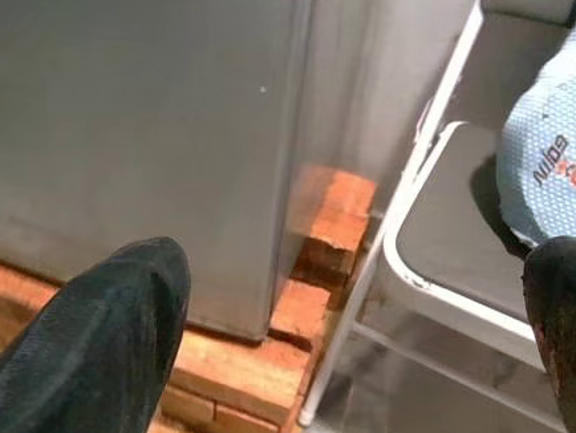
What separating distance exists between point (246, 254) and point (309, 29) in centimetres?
24.9

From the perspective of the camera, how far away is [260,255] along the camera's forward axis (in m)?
0.587

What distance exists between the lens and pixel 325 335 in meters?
0.848

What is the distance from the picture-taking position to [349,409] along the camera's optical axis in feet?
2.833

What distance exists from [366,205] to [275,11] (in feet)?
1.863

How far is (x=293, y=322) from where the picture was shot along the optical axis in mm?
750

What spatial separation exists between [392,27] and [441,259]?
0.437m

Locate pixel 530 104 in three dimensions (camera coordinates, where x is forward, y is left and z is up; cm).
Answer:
(54.9, -24.9, 11.5)

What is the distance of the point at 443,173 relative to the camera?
2.206 ft

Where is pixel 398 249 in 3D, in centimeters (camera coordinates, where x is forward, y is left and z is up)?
(57.8, -11.9, -3.5)

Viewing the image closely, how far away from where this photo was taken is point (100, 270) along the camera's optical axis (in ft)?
0.265

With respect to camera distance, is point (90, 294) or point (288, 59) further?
point (288, 59)

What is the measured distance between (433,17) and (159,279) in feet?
2.704

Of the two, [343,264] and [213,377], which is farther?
[343,264]

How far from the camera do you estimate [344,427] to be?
0.843 m

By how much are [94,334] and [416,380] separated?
0.909 m

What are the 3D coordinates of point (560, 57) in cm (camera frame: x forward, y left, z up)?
(54.6, -28.0, 16.3)

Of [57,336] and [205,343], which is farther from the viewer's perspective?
[205,343]

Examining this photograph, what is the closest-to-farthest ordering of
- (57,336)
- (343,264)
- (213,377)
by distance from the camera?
(57,336), (213,377), (343,264)

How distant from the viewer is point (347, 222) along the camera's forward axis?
0.901 meters

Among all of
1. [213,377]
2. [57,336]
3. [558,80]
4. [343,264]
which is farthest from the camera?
[343,264]

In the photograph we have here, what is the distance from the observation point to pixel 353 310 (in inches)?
30.30

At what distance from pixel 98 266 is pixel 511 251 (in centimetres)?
56.9
